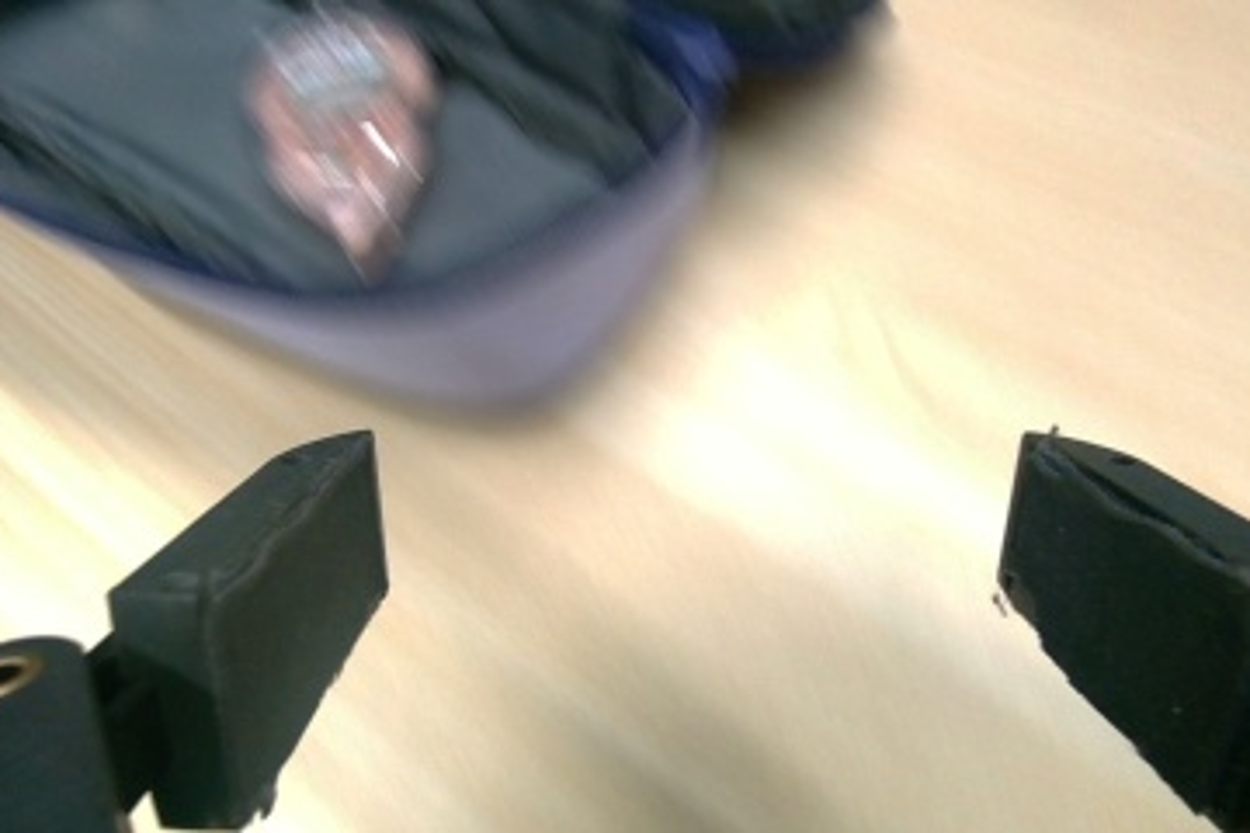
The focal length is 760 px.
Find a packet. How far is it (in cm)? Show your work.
Location: (342, 119)
Edges: (263, 136), (425, 153)
Span in the image = sqrt((425 - 263)**2 + (153 - 136)**2) = 163 px
True span ~ 4.5 cm
Depth = focal length * true span / span in the image = 760 * 4.5 / 163 = 21.0 cm
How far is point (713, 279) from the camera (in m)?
0.196
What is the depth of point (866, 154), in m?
0.220
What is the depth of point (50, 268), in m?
0.199
